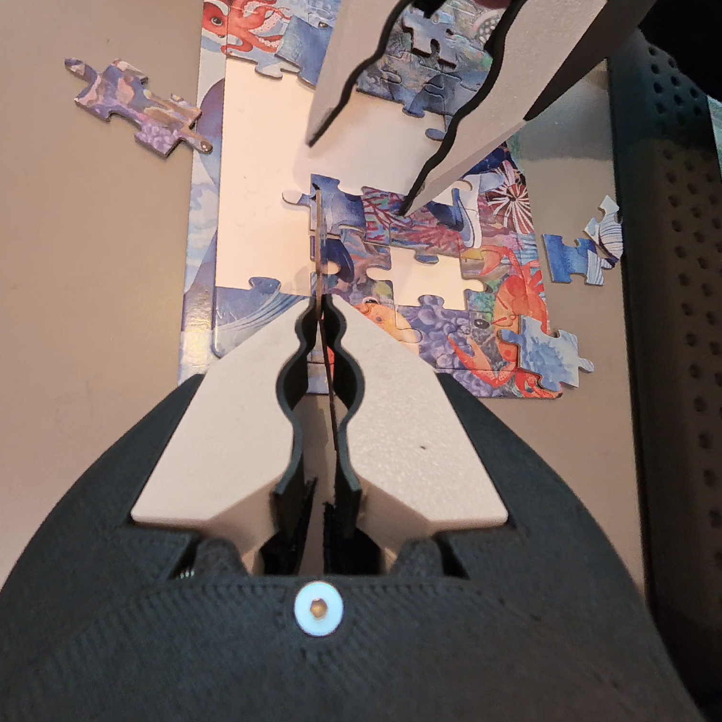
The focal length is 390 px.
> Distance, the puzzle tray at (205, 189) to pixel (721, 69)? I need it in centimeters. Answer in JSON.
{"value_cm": 35.5}
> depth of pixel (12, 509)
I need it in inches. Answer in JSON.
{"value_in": 5.1}
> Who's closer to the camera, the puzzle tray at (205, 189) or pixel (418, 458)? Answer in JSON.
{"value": "pixel (418, 458)"}
